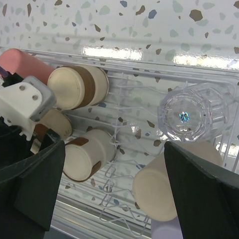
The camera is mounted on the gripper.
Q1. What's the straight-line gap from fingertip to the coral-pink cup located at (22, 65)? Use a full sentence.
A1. The coral-pink cup located at (22, 65) sits 9.4 inches from the gripper's fingertips.

